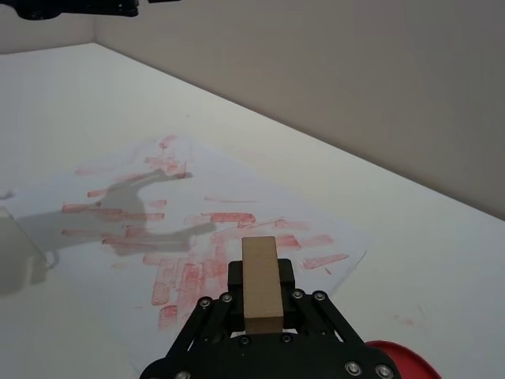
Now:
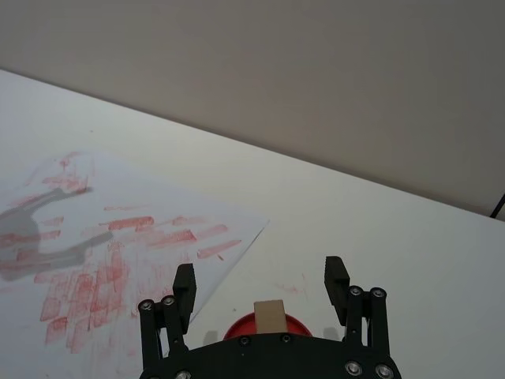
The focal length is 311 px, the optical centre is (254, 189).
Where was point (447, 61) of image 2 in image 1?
out of view
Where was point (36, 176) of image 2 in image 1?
[138, 154]
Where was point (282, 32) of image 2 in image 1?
[410, 38]
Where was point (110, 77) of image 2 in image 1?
[206, 65]
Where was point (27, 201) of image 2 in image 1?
[131, 178]
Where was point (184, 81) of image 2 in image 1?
[285, 78]
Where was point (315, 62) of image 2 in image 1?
[443, 75]
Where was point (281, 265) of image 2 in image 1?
[393, 291]
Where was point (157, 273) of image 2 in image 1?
hidden
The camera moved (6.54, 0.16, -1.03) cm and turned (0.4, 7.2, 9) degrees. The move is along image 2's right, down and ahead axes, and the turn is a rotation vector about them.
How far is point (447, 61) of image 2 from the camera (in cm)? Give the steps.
Match in image 1: out of view, so can't triangulate
Estimated depth ≈ 29.7 cm
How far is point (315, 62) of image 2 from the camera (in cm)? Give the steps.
Match in image 1: (443, 75)
Lens distortion: small
Without the rotation = (443, 75) rotated by (-0.4, -7.2, -9) degrees = (375, 61)
Parallax in x = 375 - 315 = 60 px
Pixels from centre = 375 - 254 = 121 px
Depth = (focal length · move right - pixels from centre · move ahead) / parallax = (311 · 6.54 - 121 · (-1.03)) / 60 = (2033.94 - (-124.63)) / 60 = 2158.57 / 60 = 36.0 cm
